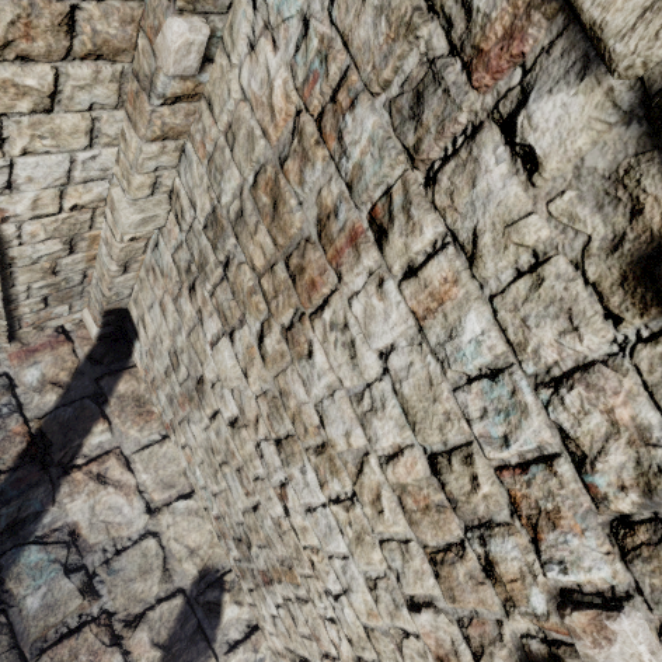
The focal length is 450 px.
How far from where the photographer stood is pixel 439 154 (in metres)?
1.87

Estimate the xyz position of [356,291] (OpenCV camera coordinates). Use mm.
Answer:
(149, -235, 2538)

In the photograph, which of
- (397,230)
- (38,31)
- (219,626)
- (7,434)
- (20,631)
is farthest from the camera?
(219,626)

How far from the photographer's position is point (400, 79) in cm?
190

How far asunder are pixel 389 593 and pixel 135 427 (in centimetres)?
447

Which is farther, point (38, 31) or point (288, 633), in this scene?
point (288, 633)

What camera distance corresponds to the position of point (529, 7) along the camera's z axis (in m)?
1.42

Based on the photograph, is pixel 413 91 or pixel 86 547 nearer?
pixel 413 91

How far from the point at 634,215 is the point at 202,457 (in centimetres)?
527

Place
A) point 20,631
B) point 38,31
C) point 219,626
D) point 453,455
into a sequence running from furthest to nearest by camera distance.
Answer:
point 219,626, point 20,631, point 38,31, point 453,455

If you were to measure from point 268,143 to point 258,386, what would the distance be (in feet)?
6.40

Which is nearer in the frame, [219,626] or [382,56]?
[382,56]

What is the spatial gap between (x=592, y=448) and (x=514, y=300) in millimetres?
631

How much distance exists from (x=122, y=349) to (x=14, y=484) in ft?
6.69

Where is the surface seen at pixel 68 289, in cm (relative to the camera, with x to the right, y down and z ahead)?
(-321, -52, 548)

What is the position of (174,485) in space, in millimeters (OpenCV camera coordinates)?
(-2159, 2120, 6371)

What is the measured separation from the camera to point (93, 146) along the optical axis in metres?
3.51

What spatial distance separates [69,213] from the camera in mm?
4152

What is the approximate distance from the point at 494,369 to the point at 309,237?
4.41ft

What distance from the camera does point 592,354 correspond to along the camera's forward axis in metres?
1.63

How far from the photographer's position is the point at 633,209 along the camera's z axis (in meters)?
1.38

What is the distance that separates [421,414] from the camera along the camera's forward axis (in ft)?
8.03

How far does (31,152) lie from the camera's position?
10.8 feet
